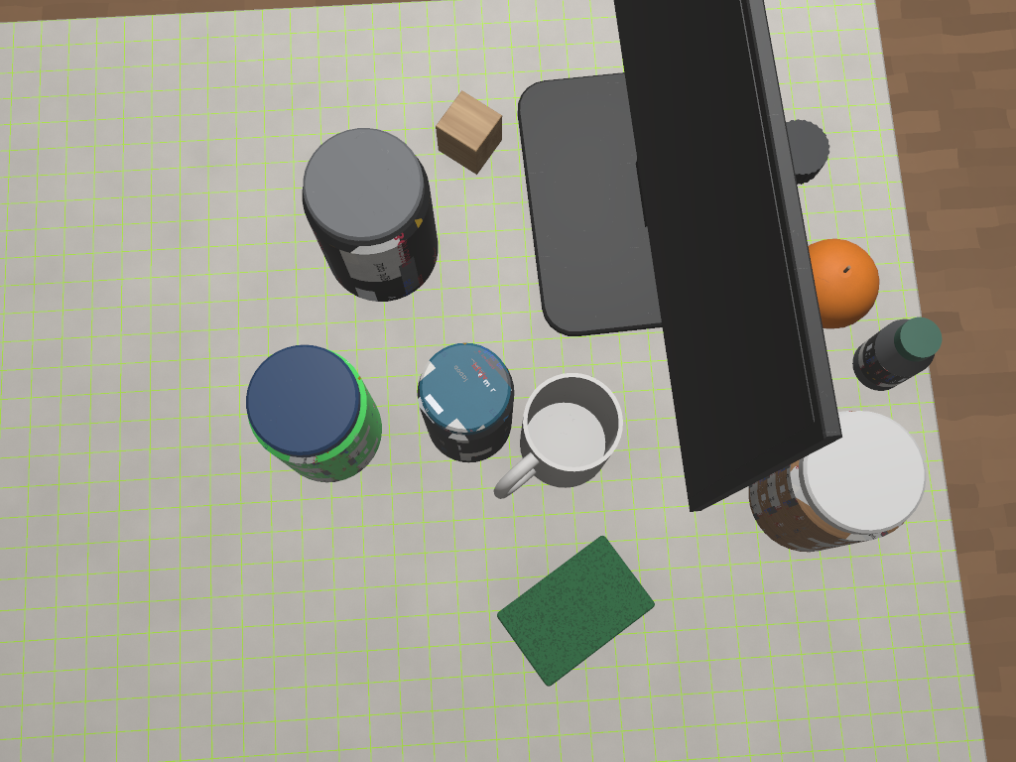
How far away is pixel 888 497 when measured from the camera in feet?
2.311

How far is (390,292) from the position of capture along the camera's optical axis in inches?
33.63

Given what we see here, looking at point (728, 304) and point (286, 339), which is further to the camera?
point (286, 339)

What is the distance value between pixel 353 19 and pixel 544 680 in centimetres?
56.4

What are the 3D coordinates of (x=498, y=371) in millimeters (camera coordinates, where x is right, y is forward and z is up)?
(-6, 735, 6)

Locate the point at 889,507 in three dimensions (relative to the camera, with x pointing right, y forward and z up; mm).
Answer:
(244, 703, -81)

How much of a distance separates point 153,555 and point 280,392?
20.2cm

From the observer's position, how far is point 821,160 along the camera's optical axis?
889 mm

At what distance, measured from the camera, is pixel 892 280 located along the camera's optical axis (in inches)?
35.10

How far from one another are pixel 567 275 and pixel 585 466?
0.615ft

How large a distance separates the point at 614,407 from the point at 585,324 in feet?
0.383

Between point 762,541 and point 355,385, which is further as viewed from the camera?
point 762,541

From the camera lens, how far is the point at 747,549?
2.770 feet

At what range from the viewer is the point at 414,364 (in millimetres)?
872

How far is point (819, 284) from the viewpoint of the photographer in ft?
2.716

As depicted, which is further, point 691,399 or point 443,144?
point 443,144

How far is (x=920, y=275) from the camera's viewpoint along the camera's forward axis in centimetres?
170.3
